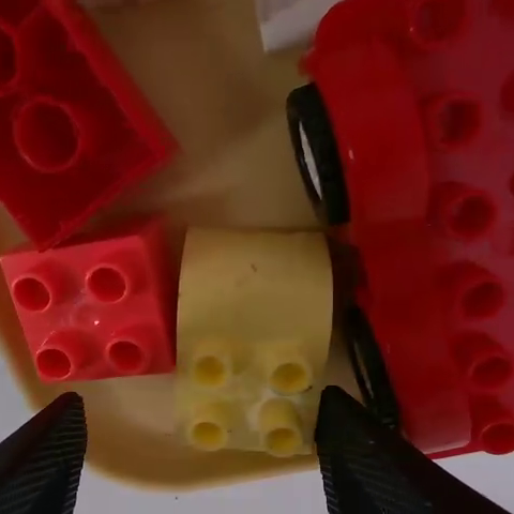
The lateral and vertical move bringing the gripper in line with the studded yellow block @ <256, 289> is 0.012 m right and 0.027 m up.
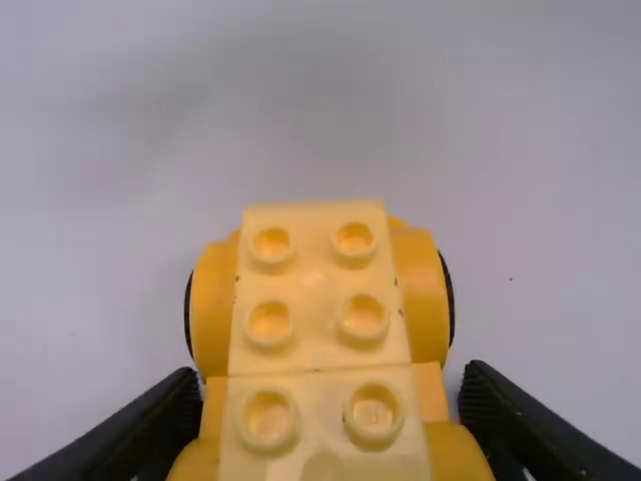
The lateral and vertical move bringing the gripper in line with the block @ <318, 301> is 0.002 m left and 0.031 m up.
